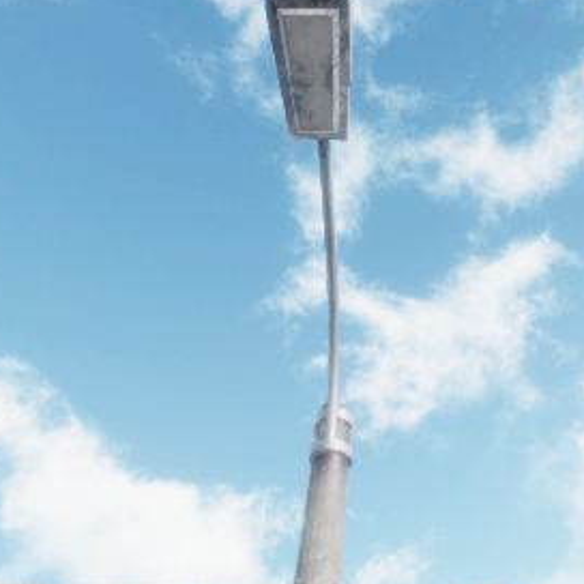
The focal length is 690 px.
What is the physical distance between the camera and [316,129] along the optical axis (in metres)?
4.45

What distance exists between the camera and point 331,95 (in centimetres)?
434

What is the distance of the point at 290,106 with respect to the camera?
14.6 feet

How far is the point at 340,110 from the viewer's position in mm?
4421

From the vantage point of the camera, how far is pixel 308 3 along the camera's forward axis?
4.18 metres

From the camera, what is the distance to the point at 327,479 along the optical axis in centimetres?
429
